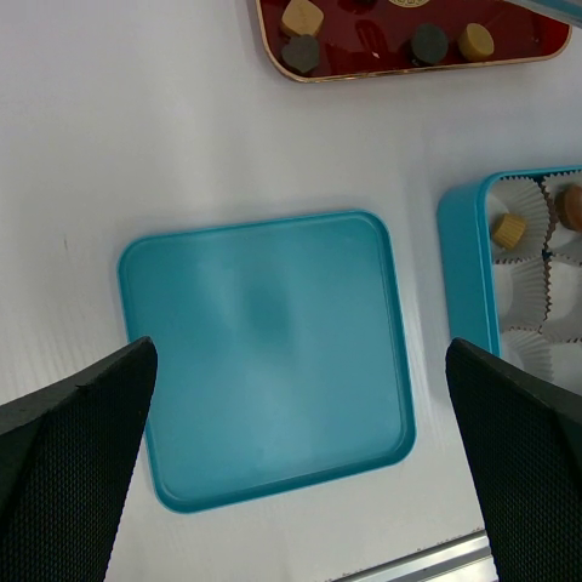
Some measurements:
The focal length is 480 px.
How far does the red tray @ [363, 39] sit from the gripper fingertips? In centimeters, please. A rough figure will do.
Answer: Roughly 28 cm.
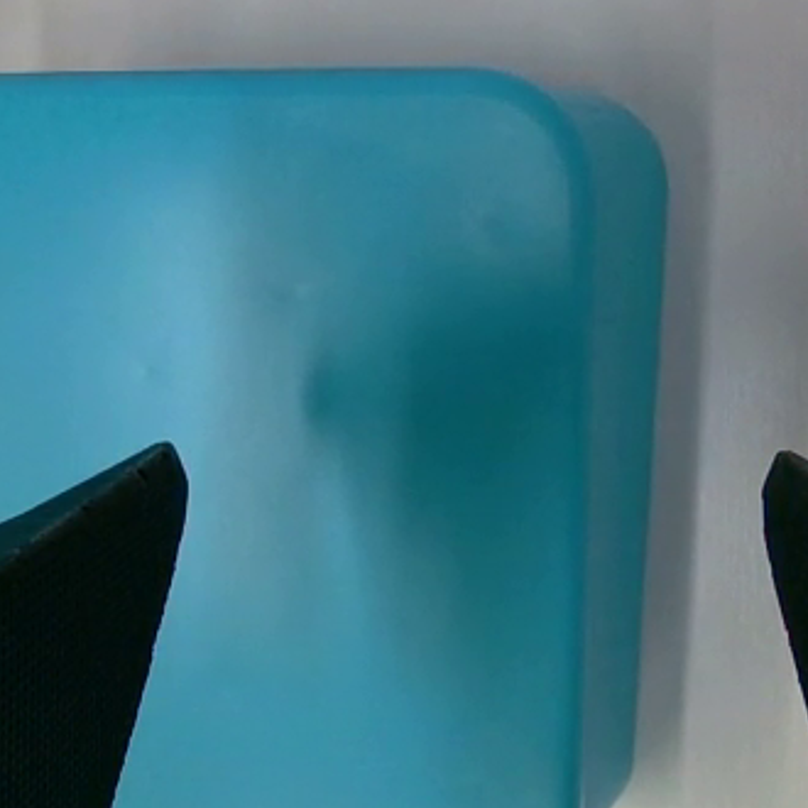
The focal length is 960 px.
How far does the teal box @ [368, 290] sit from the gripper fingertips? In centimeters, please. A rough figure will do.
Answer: Roughly 4 cm.
